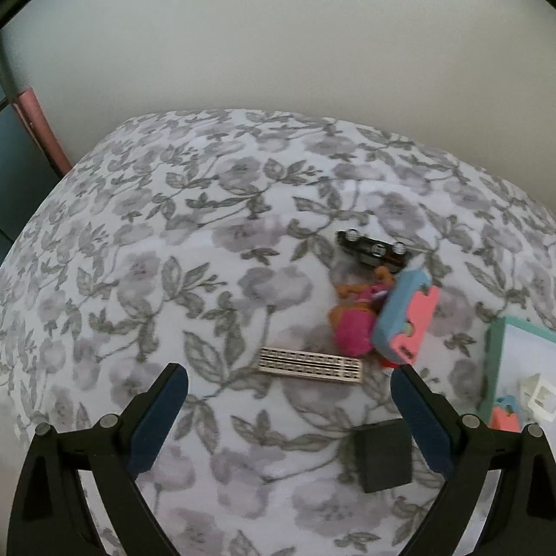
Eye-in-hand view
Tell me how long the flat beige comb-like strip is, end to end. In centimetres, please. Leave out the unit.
8.1
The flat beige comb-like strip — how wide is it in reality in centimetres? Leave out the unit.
2.1
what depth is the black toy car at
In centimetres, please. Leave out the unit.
22.2
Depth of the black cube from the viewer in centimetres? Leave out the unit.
14.9
